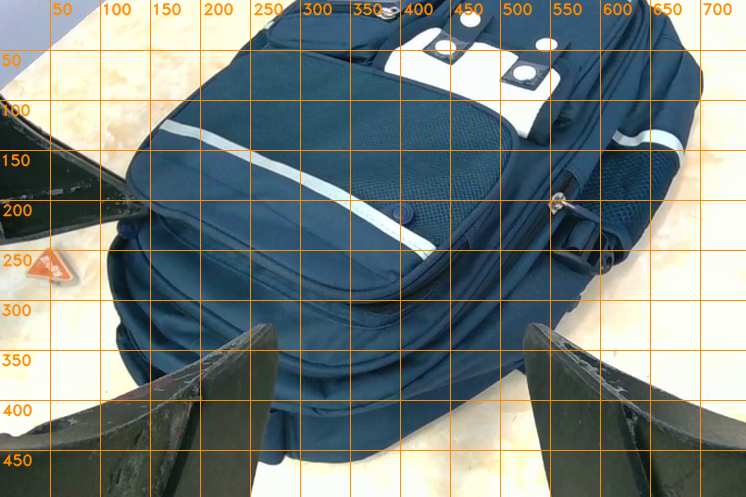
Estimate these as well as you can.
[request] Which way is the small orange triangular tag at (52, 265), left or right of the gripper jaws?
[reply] Left
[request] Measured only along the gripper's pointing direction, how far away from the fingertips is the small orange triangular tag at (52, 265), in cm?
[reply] About 20.2 cm
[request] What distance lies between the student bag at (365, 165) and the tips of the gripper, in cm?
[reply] About 14.8 cm
